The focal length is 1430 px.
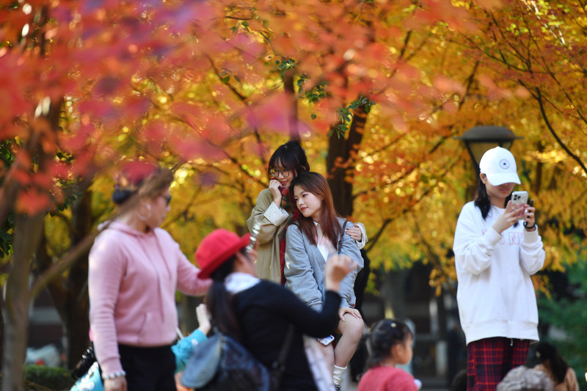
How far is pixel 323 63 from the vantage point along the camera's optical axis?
11.5 metres

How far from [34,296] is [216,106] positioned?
1074 cm

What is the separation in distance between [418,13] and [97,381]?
4.35 metres

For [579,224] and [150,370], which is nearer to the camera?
[150,370]

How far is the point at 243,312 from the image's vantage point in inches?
288

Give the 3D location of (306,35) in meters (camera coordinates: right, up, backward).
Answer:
(0.09, 1.09, -9.74)

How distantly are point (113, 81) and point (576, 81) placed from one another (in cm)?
903

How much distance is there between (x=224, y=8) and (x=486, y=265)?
356 cm

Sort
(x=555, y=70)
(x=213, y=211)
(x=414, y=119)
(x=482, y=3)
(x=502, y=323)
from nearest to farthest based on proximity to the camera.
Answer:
(x=502, y=323) → (x=482, y=3) → (x=555, y=70) → (x=414, y=119) → (x=213, y=211)

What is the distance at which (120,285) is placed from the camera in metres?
7.74

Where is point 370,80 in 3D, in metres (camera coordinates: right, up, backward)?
(0.58, 0.86, -10.63)

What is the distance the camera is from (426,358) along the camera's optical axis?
5950 cm

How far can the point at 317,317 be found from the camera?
24.0 feet

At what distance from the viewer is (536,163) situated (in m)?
25.0

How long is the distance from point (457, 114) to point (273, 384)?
46.0ft

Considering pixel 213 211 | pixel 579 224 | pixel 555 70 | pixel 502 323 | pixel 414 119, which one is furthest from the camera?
pixel 213 211

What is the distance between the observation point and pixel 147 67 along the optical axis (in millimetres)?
8867

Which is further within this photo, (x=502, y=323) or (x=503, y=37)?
(x=503, y=37)

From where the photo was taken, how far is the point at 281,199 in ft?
37.0

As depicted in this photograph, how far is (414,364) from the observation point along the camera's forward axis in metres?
57.9

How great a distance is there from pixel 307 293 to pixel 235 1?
88.6 inches

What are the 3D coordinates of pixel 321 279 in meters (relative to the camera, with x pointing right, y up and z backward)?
(0.22, -0.65, -10.98)

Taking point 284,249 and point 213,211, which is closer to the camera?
point 284,249
